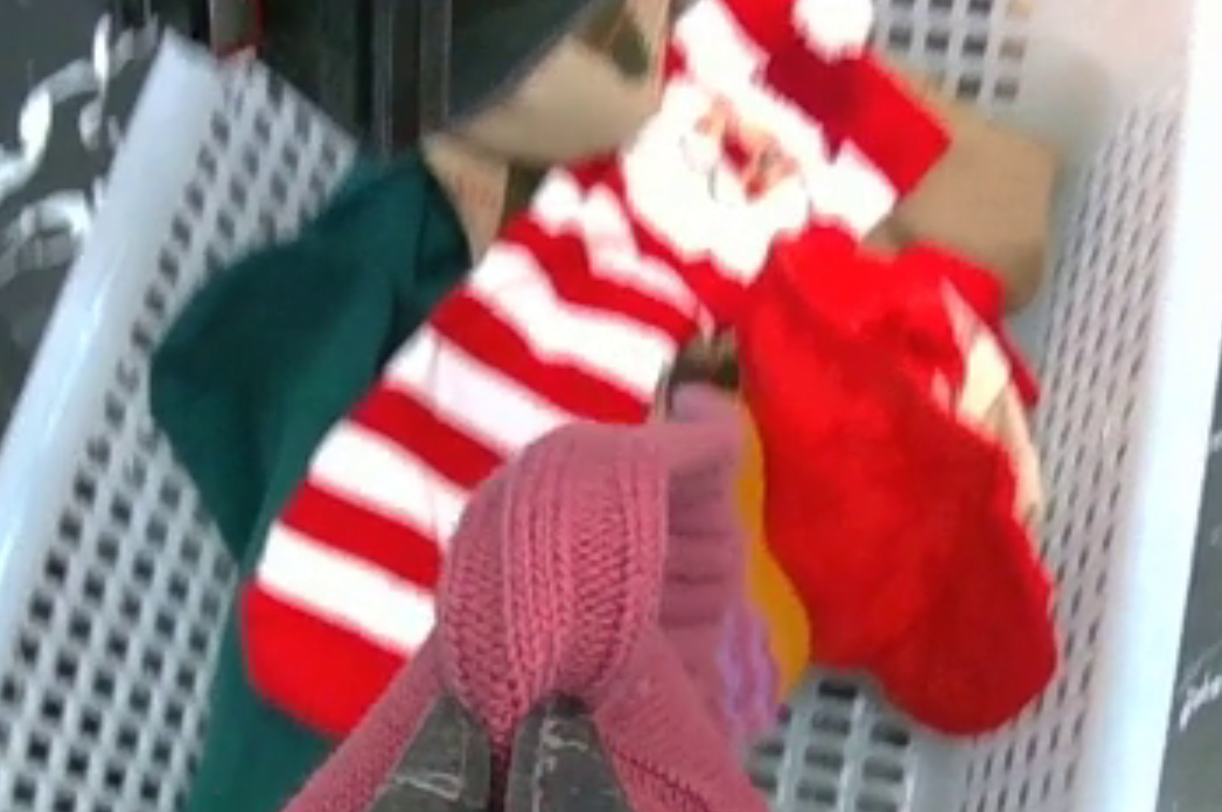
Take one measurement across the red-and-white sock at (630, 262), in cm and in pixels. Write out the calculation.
True span ≈ 22.6 cm
Opposite edges: (243, 632), (871, 33)
Apparent span = √((871 - 243)² + (632 - 33)²) = 868 px
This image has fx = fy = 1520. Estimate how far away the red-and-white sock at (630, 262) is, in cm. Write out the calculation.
Distance from the camera = focal length × true span / apparent span = 1520 × 22.6 / 868 = 39.6 cm
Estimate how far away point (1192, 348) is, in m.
0.32
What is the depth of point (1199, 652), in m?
0.40
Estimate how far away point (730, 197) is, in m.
0.42
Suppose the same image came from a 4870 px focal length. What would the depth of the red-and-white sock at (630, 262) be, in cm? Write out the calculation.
Distance from the camera = focal length × true span / apparent span = 4870 × 22.6 / 868 = 126.8 cm
